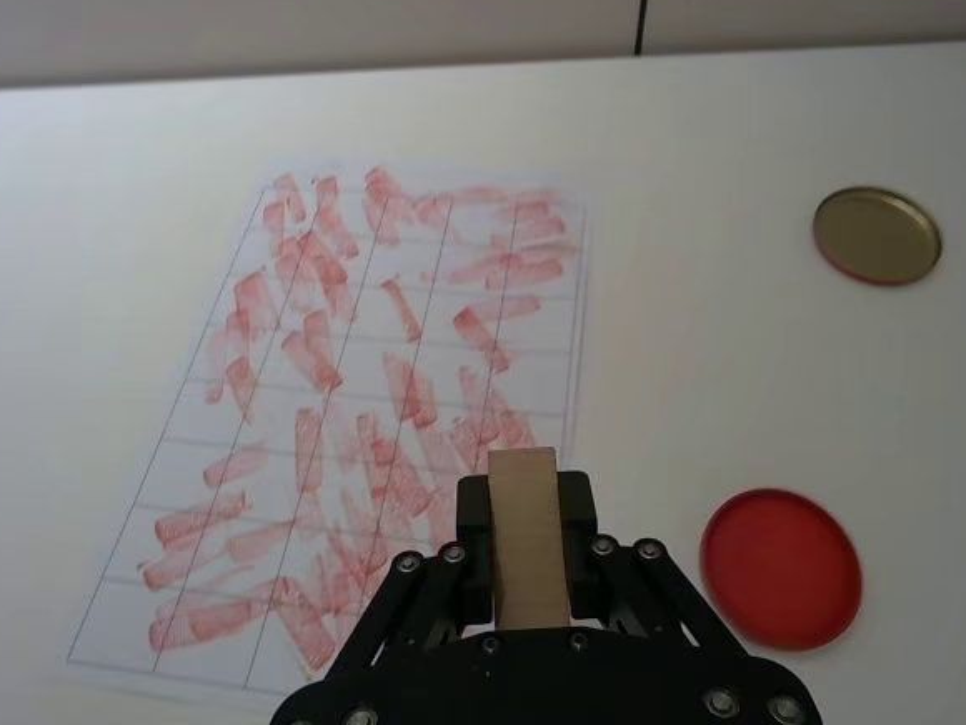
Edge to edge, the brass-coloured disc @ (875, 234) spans 67 millimetres.
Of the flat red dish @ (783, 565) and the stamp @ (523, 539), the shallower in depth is the stamp.
